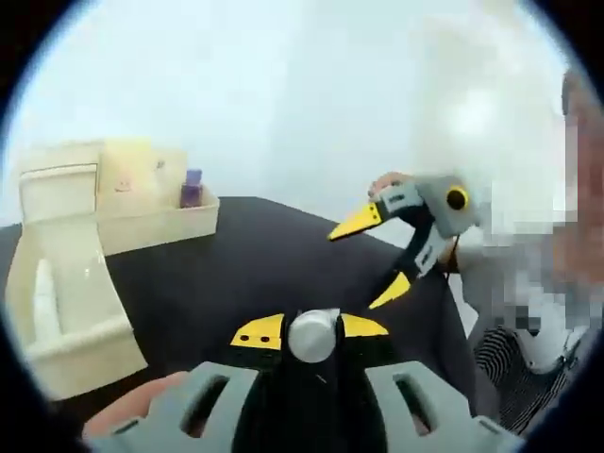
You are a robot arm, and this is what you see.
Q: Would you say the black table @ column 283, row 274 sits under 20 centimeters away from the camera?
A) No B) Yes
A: A
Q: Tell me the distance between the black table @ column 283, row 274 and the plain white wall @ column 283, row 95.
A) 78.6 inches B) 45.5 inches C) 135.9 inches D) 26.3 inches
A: D
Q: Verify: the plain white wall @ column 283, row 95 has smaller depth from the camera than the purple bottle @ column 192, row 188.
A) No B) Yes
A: A
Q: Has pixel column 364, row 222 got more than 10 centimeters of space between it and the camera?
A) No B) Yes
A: B
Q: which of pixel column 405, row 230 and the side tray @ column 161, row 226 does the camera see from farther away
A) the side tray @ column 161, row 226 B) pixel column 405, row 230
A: B
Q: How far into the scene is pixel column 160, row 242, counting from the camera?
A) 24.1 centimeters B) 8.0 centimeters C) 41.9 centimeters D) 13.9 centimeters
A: A
